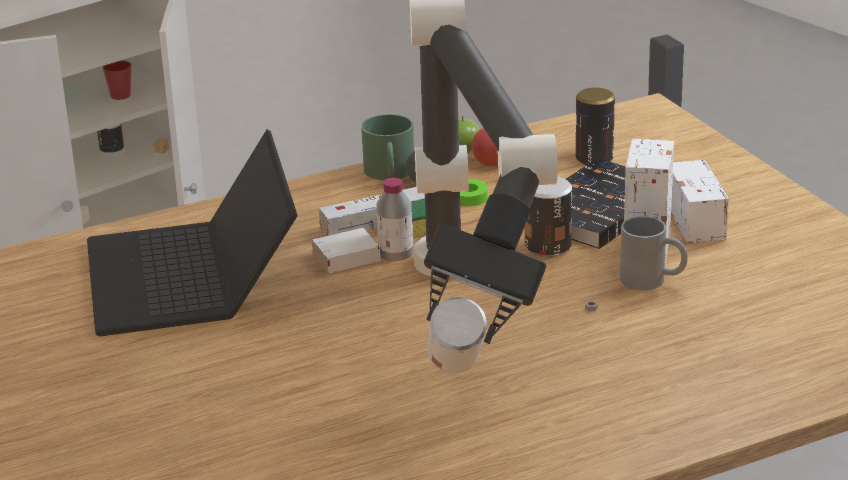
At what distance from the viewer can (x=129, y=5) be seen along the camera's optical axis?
4476 millimetres

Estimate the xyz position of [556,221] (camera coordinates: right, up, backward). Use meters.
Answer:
(0.206, 0.029, -2.735)

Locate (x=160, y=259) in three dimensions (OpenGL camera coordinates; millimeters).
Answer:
(-415, -31, -2773)

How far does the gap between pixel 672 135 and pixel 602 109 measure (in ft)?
0.69

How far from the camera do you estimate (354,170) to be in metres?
3.06

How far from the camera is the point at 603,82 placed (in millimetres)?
5619

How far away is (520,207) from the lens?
241.2 cm

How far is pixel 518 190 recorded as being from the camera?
242.1 cm

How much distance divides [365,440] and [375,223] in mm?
597

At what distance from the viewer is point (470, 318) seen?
2318mm

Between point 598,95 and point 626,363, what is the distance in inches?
26.31

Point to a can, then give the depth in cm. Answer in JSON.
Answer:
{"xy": [594, 125], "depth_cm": 300.5}

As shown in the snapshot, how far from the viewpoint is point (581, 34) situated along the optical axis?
5981mm

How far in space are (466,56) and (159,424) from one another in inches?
26.31

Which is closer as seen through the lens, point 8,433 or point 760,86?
point 8,433

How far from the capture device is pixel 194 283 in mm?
2705

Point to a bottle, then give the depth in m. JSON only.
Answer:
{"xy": [394, 222], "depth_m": 2.739}

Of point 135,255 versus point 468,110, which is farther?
point 468,110

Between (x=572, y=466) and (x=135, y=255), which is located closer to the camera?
(x=572, y=466)
